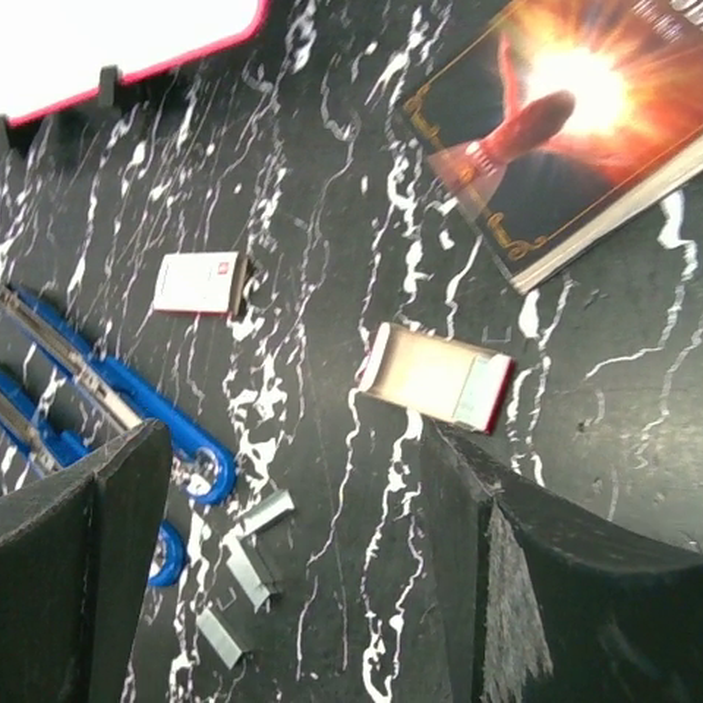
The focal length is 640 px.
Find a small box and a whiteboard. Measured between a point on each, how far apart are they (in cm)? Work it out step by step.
Small box: at (201, 281), depth: about 42.3 cm
Whiteboard: at (6, 57), depth: about 51.8 cm
Gap in the image plane: about 26.6 cm
Depth gap = 51.8 - 42.3 = 9.5 cm
Total distance = sqrt(gap in the image plane^2 + depth gap^2) = sqrt(26.6^2 + 9.5^2) = 28.2 cm
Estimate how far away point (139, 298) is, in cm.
47.1
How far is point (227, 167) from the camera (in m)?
0.450
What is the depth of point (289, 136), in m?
0.424
